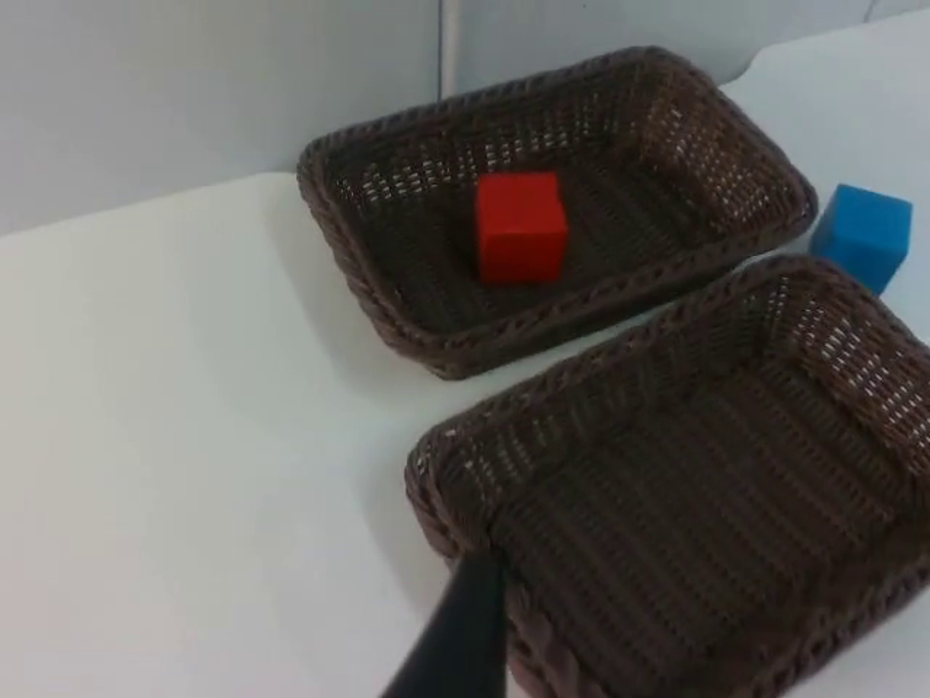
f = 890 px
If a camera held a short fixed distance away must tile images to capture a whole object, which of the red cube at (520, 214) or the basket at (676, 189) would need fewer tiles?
the red cube
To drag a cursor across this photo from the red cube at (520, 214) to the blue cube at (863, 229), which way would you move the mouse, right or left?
right
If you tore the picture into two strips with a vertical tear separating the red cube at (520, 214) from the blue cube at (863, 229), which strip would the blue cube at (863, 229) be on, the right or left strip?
right
